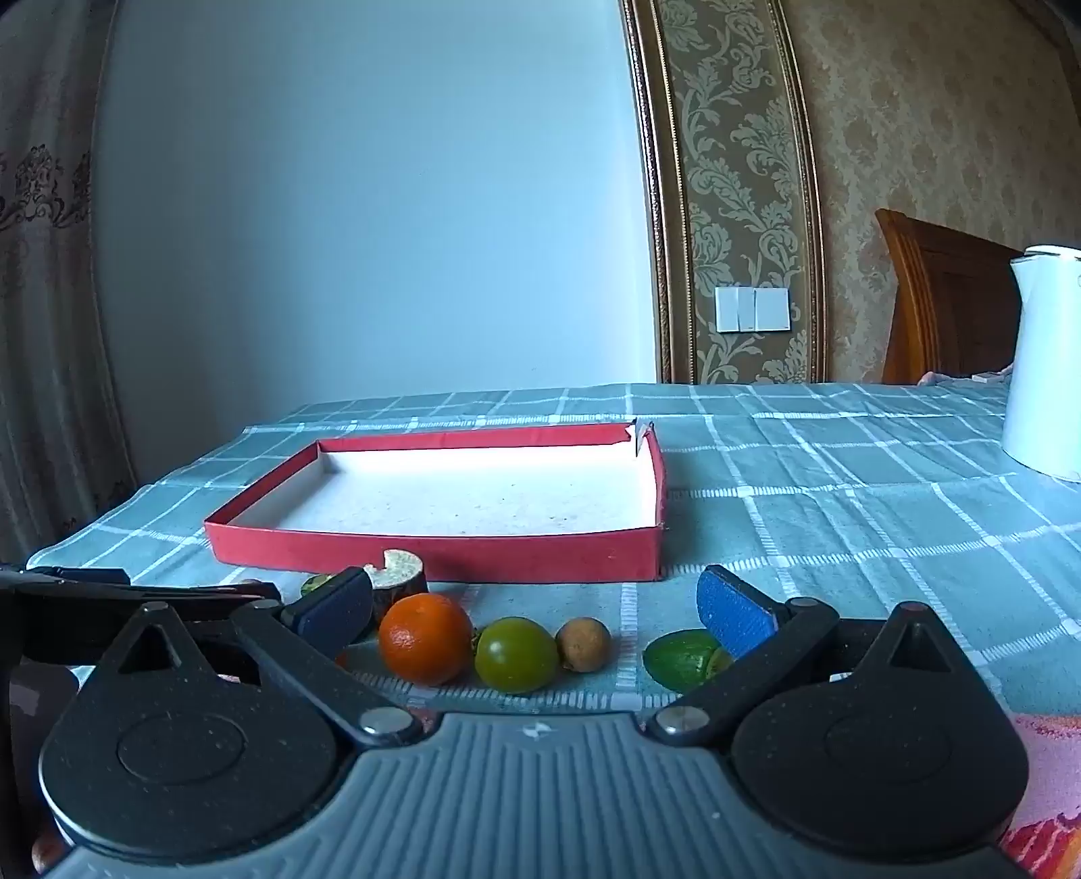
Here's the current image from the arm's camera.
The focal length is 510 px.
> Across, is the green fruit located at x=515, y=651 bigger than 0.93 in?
yes
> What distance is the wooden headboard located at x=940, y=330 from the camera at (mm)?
It's roughly 897 mm from the lens.
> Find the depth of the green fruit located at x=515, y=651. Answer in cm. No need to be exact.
Depth: 19 cm.
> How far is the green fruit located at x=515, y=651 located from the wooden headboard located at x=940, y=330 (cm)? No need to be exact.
Looks like 126 cm.
